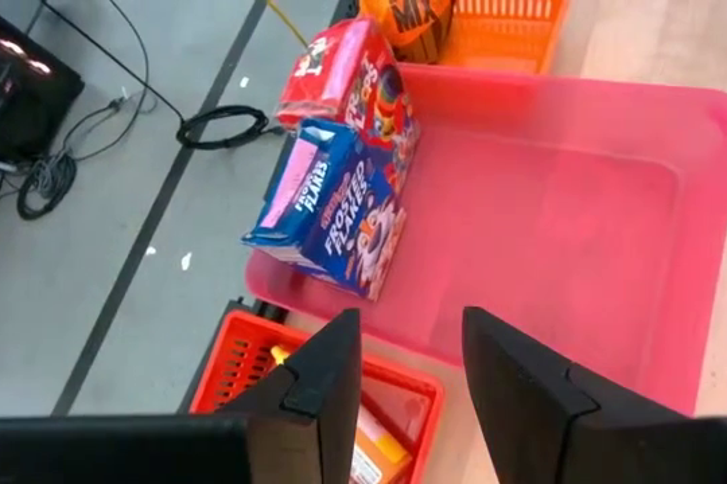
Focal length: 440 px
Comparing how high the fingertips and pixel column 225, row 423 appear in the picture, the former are higher.
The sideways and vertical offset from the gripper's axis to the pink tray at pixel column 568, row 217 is 13 cm to the right and 3 cm down.
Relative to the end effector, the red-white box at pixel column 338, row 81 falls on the left.
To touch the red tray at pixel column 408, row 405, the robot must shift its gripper 2 cm to the right, 14 cm down and 14 cm forward.
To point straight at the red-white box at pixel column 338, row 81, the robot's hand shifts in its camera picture up.
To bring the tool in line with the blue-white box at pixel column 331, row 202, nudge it left.
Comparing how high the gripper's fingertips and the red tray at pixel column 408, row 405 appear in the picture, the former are higher.
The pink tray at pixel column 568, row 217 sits 23 cm from the gripper's fingertips.
